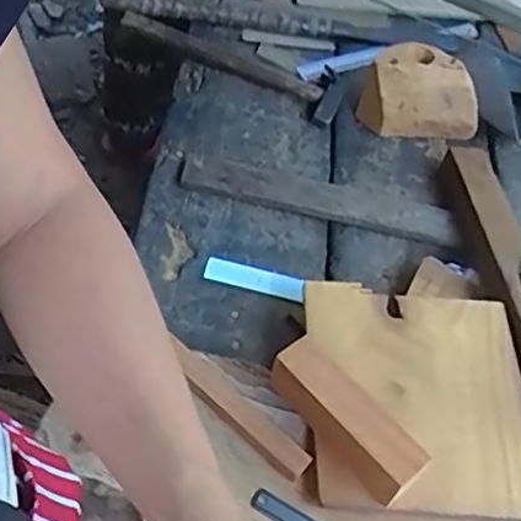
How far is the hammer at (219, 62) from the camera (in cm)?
105.4
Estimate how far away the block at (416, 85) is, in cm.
98.4
